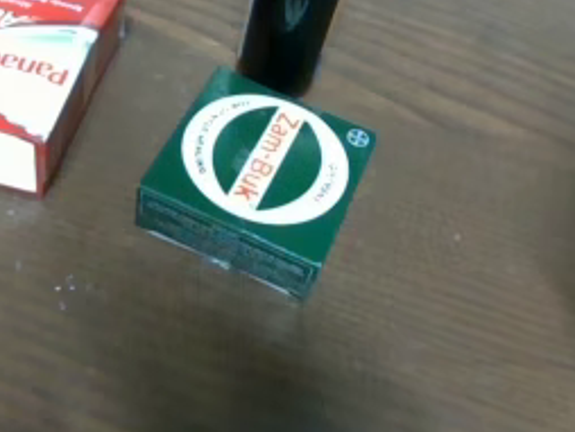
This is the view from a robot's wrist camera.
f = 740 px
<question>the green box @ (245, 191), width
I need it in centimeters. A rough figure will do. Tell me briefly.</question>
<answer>The real width of the green box @ (245, 191) is roughly 6 cm.</answer>
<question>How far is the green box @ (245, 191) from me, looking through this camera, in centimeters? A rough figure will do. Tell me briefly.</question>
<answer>The green box @ (245, 191) sits 23 cm from the camera.</answer>
